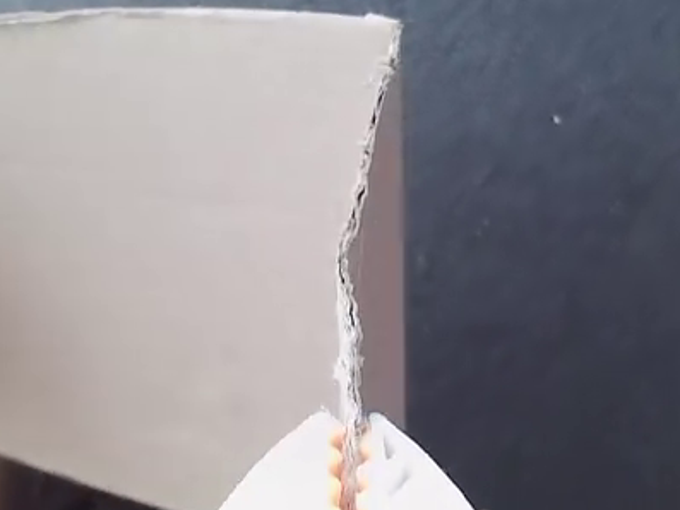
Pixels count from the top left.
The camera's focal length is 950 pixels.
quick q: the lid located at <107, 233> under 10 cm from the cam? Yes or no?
no
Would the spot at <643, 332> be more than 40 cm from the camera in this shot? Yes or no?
no
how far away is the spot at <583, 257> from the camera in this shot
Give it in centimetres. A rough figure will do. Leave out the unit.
29
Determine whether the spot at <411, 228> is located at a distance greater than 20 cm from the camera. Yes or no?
yes
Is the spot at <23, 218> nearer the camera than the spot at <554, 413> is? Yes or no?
yes
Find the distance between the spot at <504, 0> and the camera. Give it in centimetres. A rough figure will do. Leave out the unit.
31
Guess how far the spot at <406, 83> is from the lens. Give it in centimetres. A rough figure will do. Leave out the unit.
32
